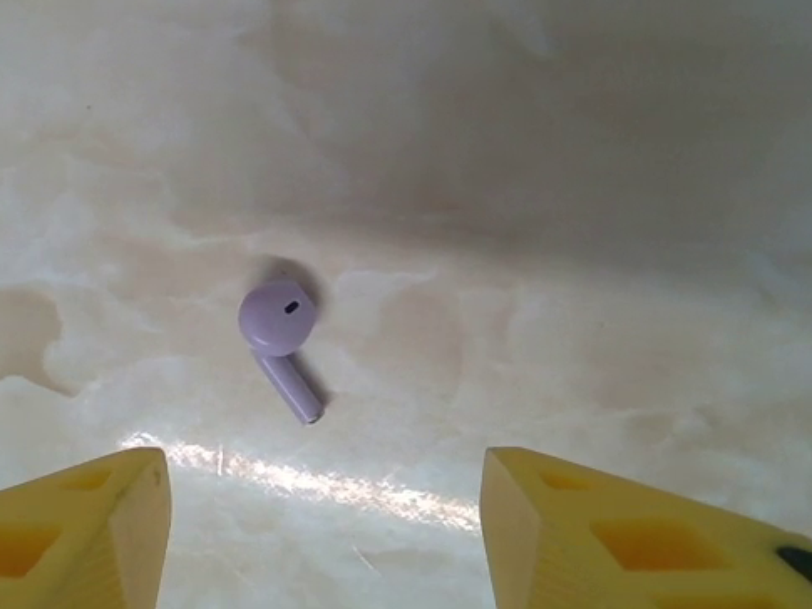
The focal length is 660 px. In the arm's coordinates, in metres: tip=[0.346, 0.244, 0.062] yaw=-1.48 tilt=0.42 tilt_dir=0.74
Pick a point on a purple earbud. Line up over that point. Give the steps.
Purple earbud: pixel (280, 342)
Where the gripper would land: (386, 364)
Error right in the image ≈ -0.022 m
Error up in the image ≈ 0.006 m
Image right, in the arm's axes = (cos(yaw), sin(yaw)) = (cos(-1.48), sin(-1.48)) = (0.091, -0.996)
Image up, in the arm's axes = (-sin(yaw), cos(yaw)) = (0.996, 0.091)
Move = error right × image right + error up × image up = -0.022 × (0.091, -0.996) + 0.006 × (0.996, 0.091) = (0.004, 0.022) m
New position = tip + move = (0.346, 0.244) + (0.004, 0.022) = (0.350, 0.266) m
Distance to move = √(0.004² + 0.022²) = 0.022 m
Lined up before the move (within 0.02 m)? 0.022 ≥ 0.02, so no
